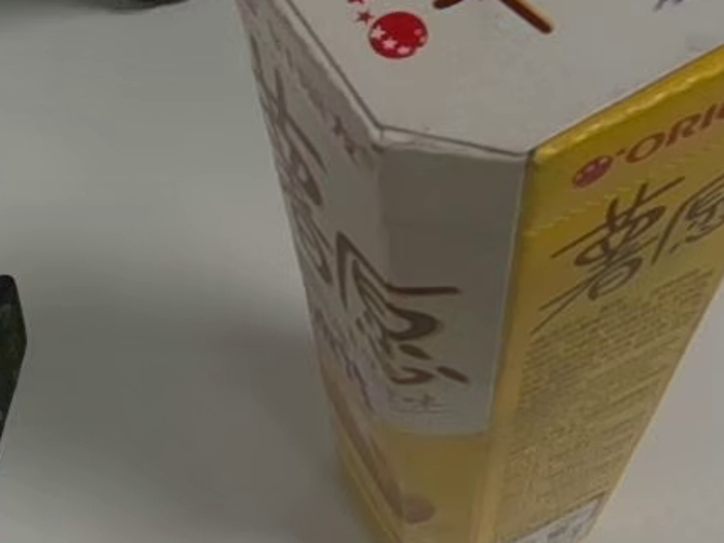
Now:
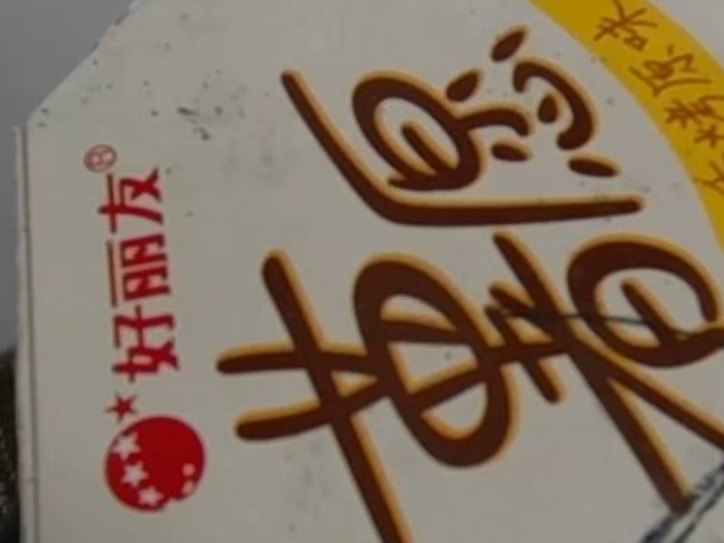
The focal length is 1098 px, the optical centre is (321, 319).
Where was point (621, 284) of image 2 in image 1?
moved
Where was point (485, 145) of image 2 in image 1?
moved
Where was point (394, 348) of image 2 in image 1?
moved
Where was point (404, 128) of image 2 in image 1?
moved
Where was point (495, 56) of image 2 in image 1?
moved
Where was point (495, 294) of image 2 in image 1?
moved
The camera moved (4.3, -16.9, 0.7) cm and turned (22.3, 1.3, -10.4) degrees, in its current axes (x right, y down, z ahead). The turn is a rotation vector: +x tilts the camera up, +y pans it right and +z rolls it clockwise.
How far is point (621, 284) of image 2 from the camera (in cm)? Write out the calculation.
Match in image 1: it moved, so can't triangulate
Estimated depth ≈ 7.9 cm
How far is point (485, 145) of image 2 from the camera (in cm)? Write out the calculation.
Match in image 1: it moved, so can't triangulate
Estimated depth ≈ 8.7 cm
